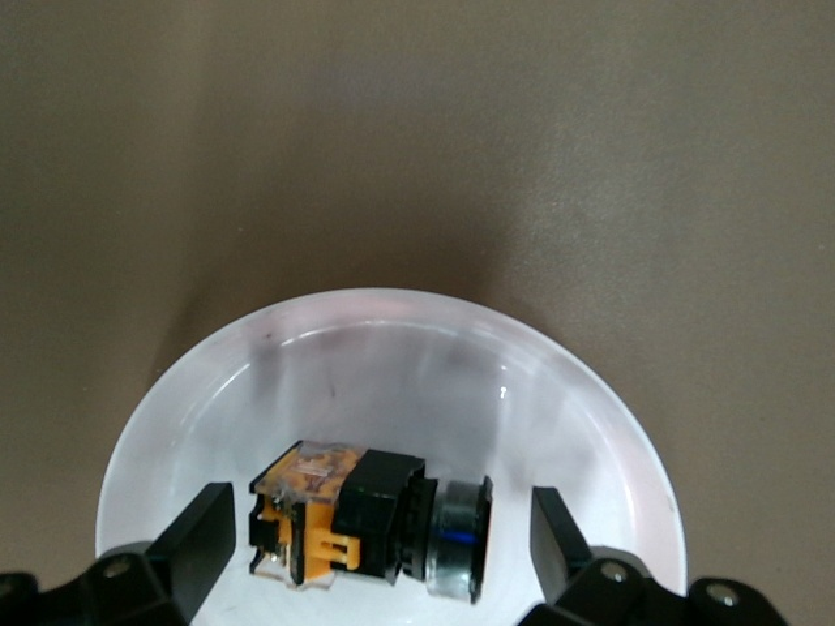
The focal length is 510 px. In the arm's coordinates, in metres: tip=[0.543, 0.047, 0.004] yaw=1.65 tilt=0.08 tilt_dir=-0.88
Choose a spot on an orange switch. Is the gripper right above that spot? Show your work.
Orange switch: at (372, 521)
Spot straight below the gripper: (387, 498)
Error right in the picture ≈ -0.001 m
Error up in the picture ≈ 0.008 m (as if seen from straight overhead; perspective puts the point's pixel below the landing spot)
Picture right, in the arm's axes = (cos(yaw), sin(yaw)) = (cos(1.65), sin(1.65)) = (-0.079, 0.997)
Picture up, in the arm's axes = (-sin(yaw), cos(yaw)) = (-0.997, -0.079)
Move = error right × picture right + error up × picture up = -0.001 × (-0.079, 0.997) + 0.008 × (-0.997, -0.079) = (-0.008, -0.002) m
Goal = tip + move = (0.543, 0.047) + (-0.008, -0.002) = (0.535, 0.045) m
Length of the move = √((-0.008)² + (-0.002)²) = 0.008 m
Lined up (within 0.02 m)? 0.008 < 0.02, so yes
